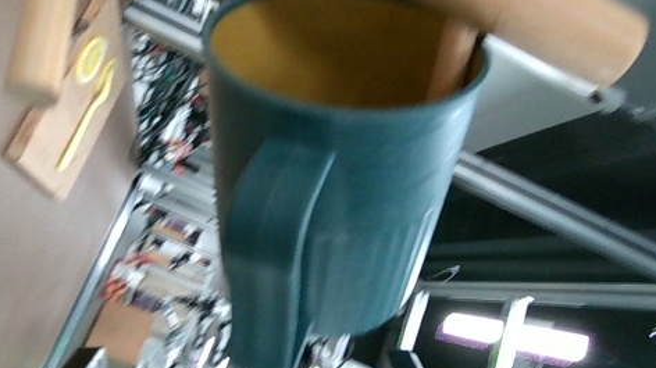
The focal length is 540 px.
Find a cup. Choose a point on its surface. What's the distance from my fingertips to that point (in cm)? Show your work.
Where the fingertips would meet: pixel (246, 365), depth ≈ 16.4 cm
Cup: pixel (337, 145), depth ≈ 13.4 cm
Ahead = object depth - fingertip depth = 13.4 - 16.4 = -3.0 cm
Right of the fingertips ≈ 2.4 cm
Down from the fingertips ≈ -6.6 cm
Total distance = √(ahead² + right² + down²) = √((-3.0)² + 2.4² + (-6.6)²) = 7.6 cm
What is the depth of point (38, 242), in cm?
92.4
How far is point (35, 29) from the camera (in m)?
0.103
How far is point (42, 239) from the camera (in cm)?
93.7
